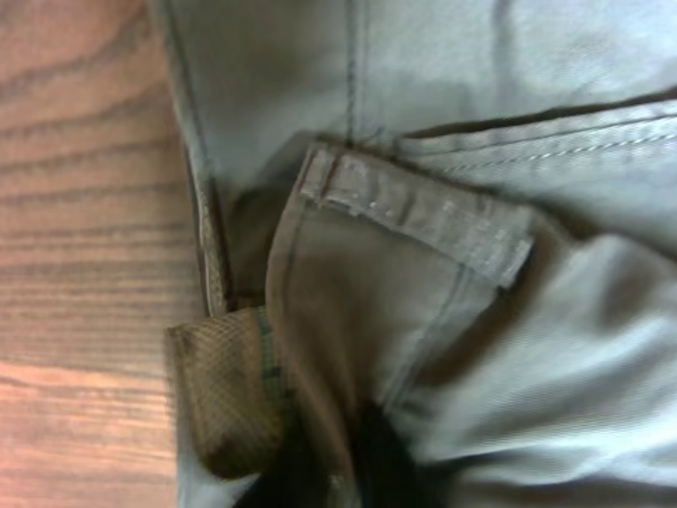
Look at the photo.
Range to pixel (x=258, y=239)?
That's 12.3 cm.
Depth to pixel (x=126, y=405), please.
17.7 cm from the camera.
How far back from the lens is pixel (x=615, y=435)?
It's about 13.1 cm away.
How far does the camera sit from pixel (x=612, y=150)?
10.7 cm.
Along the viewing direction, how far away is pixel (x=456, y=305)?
11.9 cm from the camera.
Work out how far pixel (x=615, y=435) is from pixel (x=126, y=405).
My estimate is 16.9 cm.
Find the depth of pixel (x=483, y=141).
10.8 cm from the camera.
